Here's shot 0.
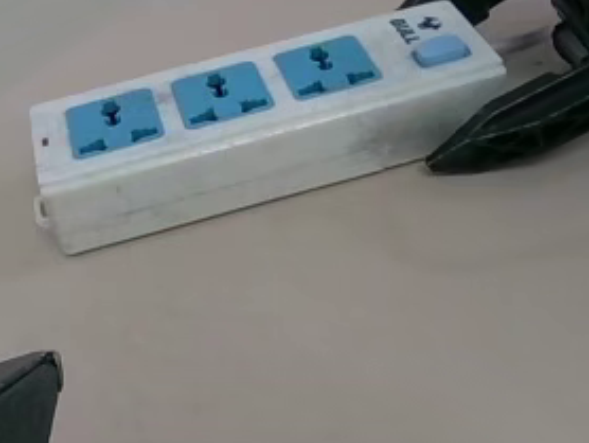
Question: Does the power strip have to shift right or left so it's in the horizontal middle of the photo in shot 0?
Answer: right

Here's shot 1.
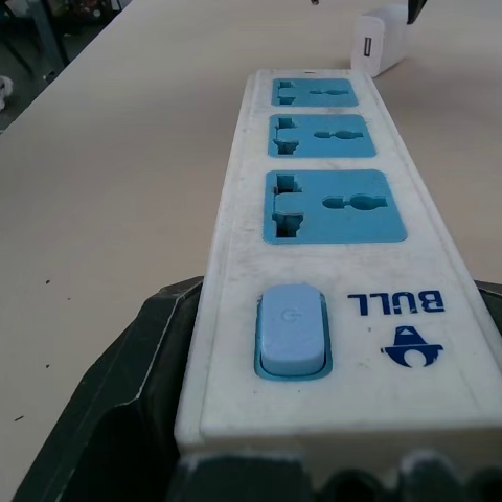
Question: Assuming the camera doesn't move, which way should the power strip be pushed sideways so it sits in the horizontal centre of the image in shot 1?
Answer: left

